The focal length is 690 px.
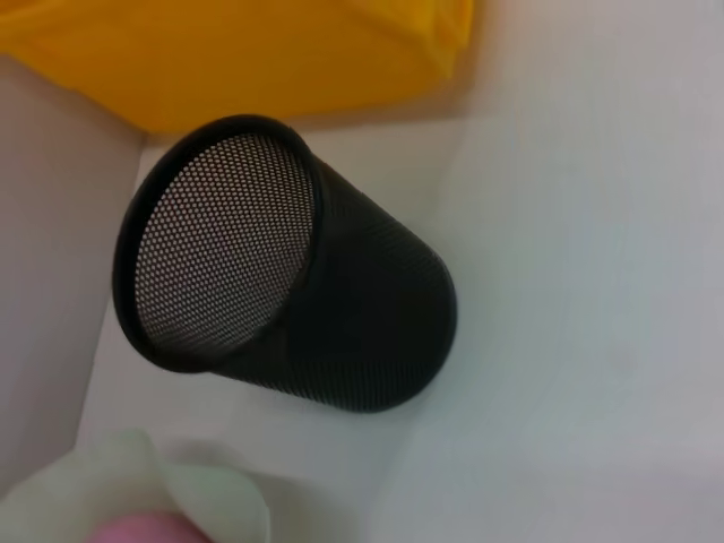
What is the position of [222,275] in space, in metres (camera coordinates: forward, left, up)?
(0.242, 0.046, 0.000)

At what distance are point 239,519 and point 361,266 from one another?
106 mm

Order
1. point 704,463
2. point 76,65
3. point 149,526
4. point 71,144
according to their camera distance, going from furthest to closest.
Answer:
point 71,144, point 76,65, point 149,526, point 704,463

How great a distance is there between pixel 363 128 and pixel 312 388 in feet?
0.463

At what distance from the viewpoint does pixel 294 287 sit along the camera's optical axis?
186 mm

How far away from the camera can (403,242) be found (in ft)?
0.781

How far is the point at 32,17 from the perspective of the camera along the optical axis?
0.280 meters

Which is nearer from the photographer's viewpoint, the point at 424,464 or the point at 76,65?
the point at 424,464

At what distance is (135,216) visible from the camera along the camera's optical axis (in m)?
0.230

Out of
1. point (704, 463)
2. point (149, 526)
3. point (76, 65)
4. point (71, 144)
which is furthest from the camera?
point (71, 144)

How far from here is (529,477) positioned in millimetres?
239

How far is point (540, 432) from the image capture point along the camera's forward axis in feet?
0.792

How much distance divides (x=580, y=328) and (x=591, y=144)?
0.072 meters

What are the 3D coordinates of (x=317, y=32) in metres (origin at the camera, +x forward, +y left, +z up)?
(0.258, 0.014, 0.090)

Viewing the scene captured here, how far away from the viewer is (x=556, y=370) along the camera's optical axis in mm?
245

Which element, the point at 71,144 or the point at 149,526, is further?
the point at 71,144

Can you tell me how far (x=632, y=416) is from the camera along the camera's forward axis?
0.228 m

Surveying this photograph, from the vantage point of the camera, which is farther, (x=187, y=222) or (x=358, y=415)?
(x=358, y=415)

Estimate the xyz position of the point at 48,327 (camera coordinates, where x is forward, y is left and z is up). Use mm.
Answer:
(348, 153, -27)

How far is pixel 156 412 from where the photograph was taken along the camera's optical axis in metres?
0.336

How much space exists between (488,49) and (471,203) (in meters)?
0.072

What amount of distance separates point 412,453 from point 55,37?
0.228 meters

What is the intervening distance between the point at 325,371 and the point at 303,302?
0.041 metres
